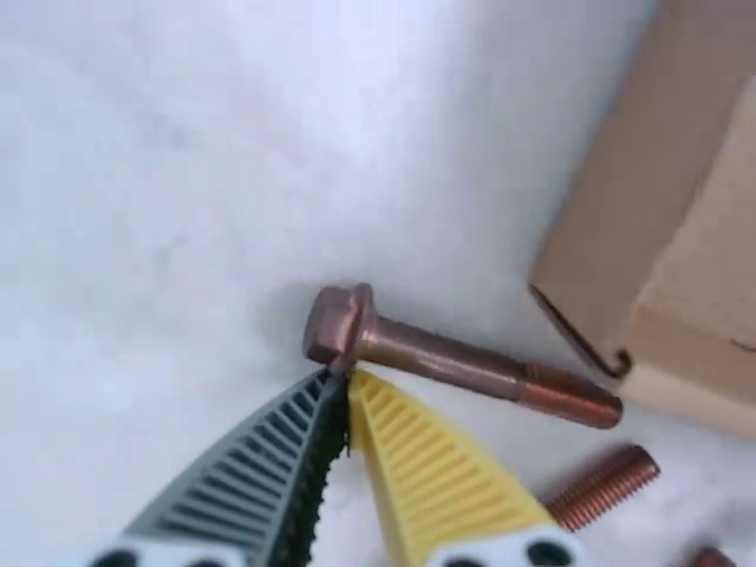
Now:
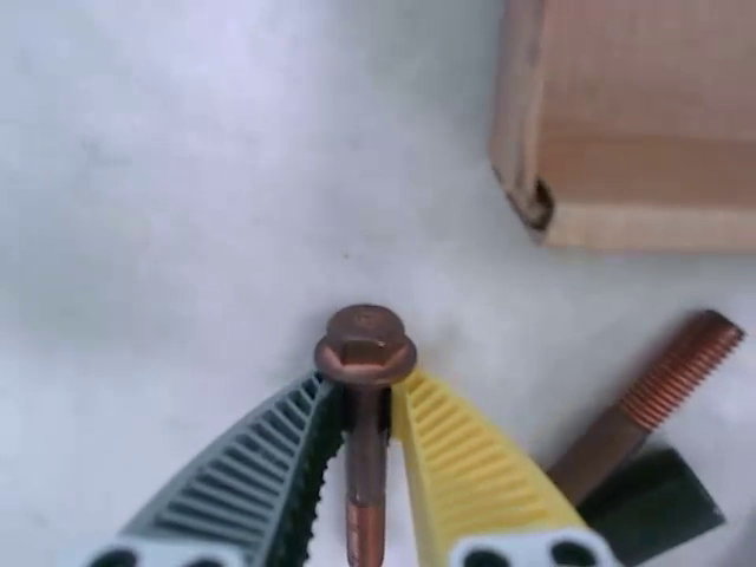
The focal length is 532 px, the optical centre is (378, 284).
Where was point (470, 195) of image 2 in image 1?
[497, 290]
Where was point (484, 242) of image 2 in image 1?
[493, 332]
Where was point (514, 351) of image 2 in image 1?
[480, 431]
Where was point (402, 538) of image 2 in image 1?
out of view
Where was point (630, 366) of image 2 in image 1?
[563, 473]
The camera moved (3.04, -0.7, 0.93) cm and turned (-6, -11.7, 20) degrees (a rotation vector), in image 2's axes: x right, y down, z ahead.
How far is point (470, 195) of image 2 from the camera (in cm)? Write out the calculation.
In image 1: (497, 290)
Lens distortion: small
Corrected for the turn = (497, 290) rotated by (6, 11.7, -20) degrees = (602, 169)
Disparity in x = 602 − 470 = 132 px
Pixels from centre = 602 − 378 = 224 px
Depth = (focal length × move right − pixels from centre × move ahead) ÷ disparity = (532 × 3.04 − 224 × 0.93) ÷ 132 = (1617.28 − 208.32) ÷ 132 = 1408.96 ÷ 132 = 10.7 cm
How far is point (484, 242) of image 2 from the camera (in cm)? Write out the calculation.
In image 1: (493, 332)
Lens distortion: small
Corrected for the turn = (493, 332) rotated by (6, 11.7, -20) degrees = (612, 214)
Disparity in x = 612 − 484 = 128 px
Pixels from centre = 612 − 378 = 234 px
Depth = (focal length × move right − pixels from centre × move ahead) ÷ disparity = (532 × 3.04 − 234 × 0.93) ÷ 128 = (1617.28 − 217.62) ÷ 128 = 1399.66 ÷ 128 = 10.9 cm
